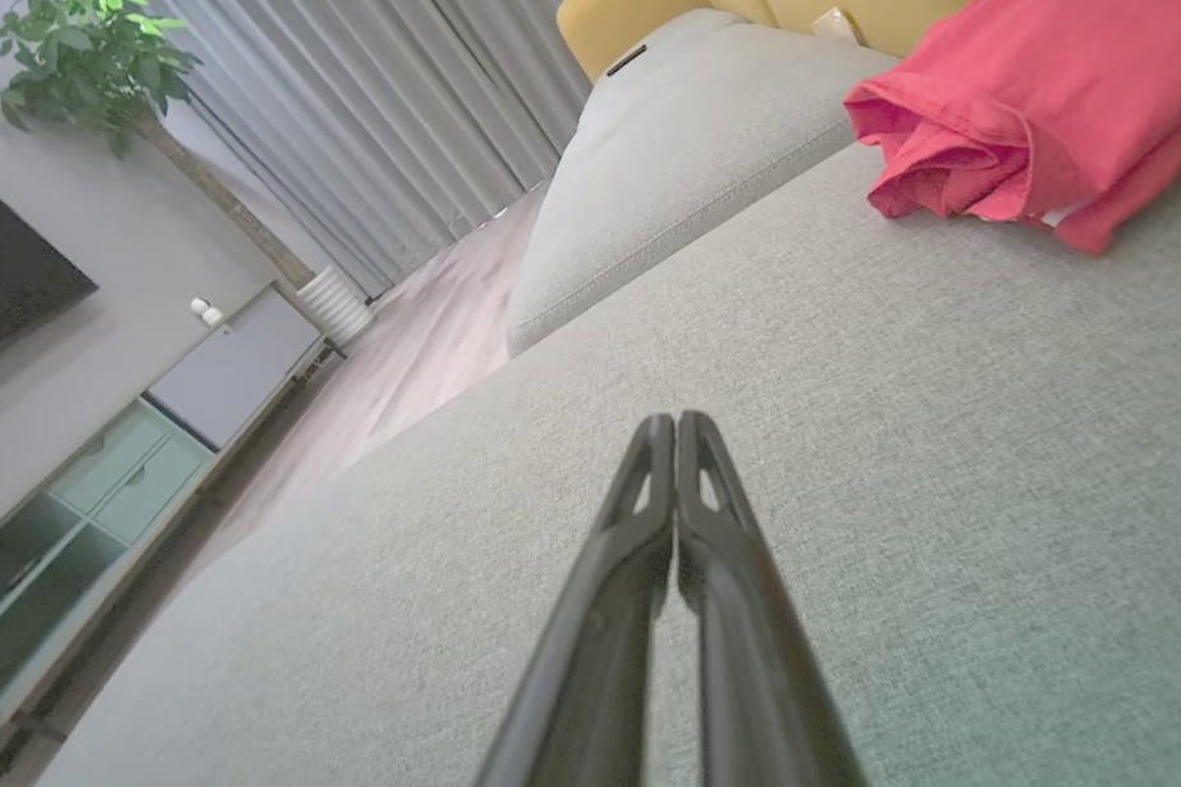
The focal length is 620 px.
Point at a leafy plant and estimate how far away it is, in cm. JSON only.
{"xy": [90, 44], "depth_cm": 253.5}
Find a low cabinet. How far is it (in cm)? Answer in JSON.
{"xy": [114, 472], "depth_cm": 192.2}
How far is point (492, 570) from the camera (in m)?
0.273
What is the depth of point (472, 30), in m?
3.367
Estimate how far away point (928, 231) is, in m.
0.278
